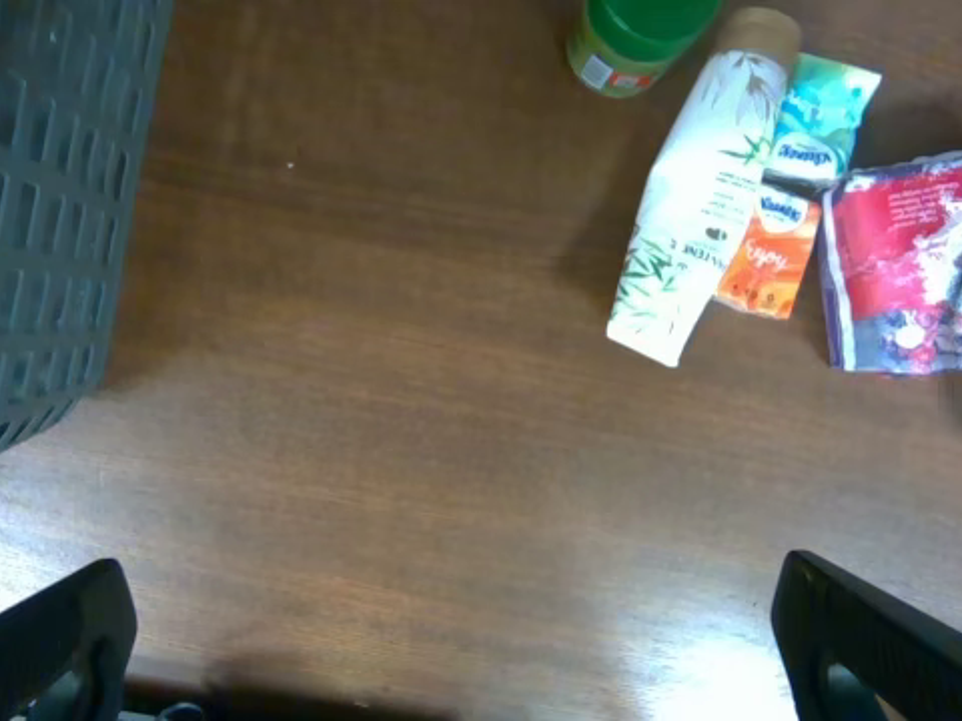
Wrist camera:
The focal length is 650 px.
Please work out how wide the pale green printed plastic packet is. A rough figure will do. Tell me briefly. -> About 5 cm, judging by the image.
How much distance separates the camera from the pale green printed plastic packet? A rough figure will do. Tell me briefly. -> Depth: 39 cm.
